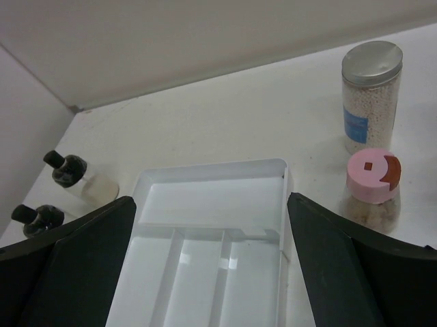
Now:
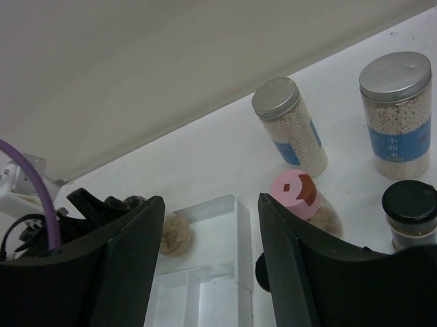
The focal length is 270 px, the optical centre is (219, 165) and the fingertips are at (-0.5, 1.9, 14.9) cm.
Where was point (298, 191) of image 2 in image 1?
[382, 172]
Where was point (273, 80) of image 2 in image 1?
[375, 43]
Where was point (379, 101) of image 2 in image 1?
out of view
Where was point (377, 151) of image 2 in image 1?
out of view
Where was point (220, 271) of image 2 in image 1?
[258, 234]
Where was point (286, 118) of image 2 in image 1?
[378, 90]
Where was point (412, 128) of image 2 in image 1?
out of view
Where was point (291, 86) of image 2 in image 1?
[396, 56]
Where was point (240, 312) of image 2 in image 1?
[279, 279]
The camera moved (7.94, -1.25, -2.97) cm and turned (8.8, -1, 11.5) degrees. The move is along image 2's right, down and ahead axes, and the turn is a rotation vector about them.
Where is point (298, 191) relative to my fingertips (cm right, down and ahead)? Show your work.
In image 1: (382, 172)
Lens distortion: small
With the camera's turn undone = (382, 172) rotated by (-8.8, 1, -11.5) degrees = (392, 180)
Parallax in x = 392 - 298 = 94 px
Pixels from centre = 392 - 219 = 173 px
Depth = (focal length · move right - pixels from centre · move ahead) / parallax = (270 · 7.94 - 173 · (-2.97)) / 94 = (2143.8 - (-513.81)) / 94 = 2657.61 / 94 = 28.3 cm
Right of the camera = (x - centre x) · depth / focal length = (298 - 219) · 28.3 / 270 = 8.3 cm
Down from the camera = (y - centre y) · depth / focal length = (191 - 165) · 28.3 / 270 = 2.7 cm
From the fingertips = (right, down, depth) - fingertips = (8.3, 2.7, 28.3) - (-0.5, 1.9, 14.9) = (8.8, 0.8, 13.4) cm
Between the fingers? no
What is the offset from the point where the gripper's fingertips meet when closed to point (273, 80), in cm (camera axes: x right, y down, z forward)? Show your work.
In image 1: (375, 43)
Lens distortion: small
With the camera's turn undone = (375, 43) rotated by (-8.8, 1, -11.5) degrees = (349, 62)
Parallax in x = 349 - 273 = 76 px
Pixels from centre = 349 - 219 = 130 px
Depth = (focal length · move right - pixels from centre · move ahead) / parallax = (270 · 7.94 - 130 · (-2.97)) / 76 = (2143.8 - (-386.1)) / 76 = 2529.9 / 76 = 33.3 cm
Right of the camera = (x - centre x) · depth / focal length = (273 - 219) · 33.3 / 270 = 6.7 cm
Down from the camera = (y - centre y) · depth / focal length = (80 - 165) · 33.3 / 270 = -10.5 cm
From the fingertips = (right, down, depth) - fingertips = (6.7, -10.5, 33.3) - (-0.5, 1.9, 14.9) = (7.2, -12.4, 18.4) cm
Between the fingers? no
